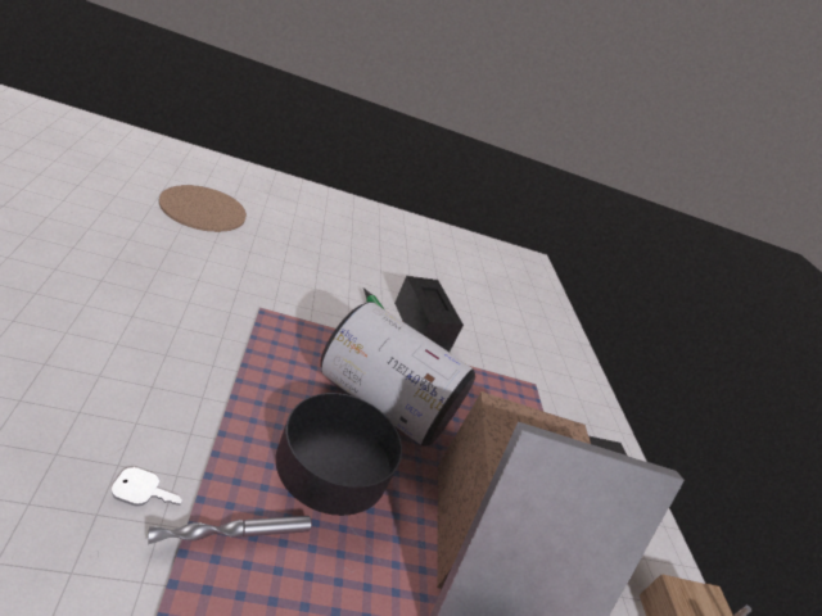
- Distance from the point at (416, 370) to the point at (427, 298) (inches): 7
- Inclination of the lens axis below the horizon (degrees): 32
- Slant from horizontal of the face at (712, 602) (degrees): 0
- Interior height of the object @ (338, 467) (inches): 1
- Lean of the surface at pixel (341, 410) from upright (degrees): 1
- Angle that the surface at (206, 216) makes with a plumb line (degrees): 90
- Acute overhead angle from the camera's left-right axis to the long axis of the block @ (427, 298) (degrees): 71
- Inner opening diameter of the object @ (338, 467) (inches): 3
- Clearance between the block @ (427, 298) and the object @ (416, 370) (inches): 2
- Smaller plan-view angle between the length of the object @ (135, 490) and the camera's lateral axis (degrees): 8
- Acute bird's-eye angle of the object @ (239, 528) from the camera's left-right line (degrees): 19
